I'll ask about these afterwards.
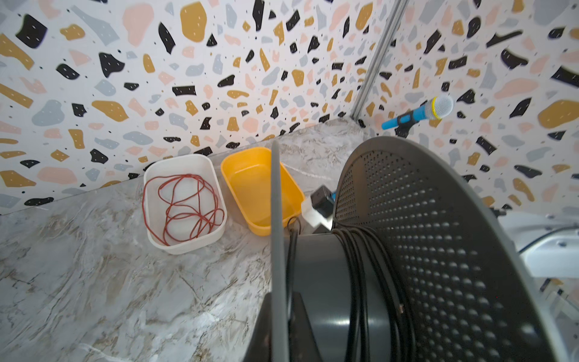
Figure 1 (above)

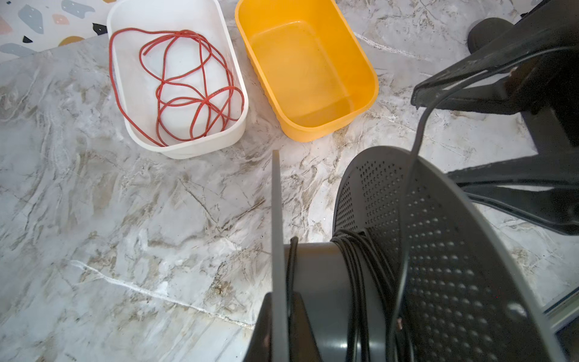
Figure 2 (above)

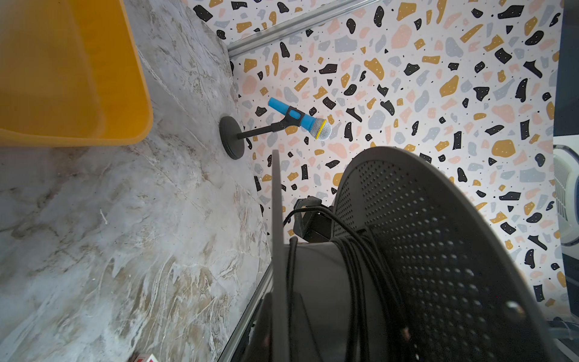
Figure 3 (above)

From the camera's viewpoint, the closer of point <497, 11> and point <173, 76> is point <173, 76>.
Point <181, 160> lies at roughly 0.380 m from the camera.
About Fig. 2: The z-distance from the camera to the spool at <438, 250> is 0.078 m.
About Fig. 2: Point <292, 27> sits 0.384 m from the camera.
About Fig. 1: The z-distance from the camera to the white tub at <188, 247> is 0.440 m.
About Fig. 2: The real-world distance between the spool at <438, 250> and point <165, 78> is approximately 0.425 m.
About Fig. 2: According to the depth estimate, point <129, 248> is 0.296 m from the camera.
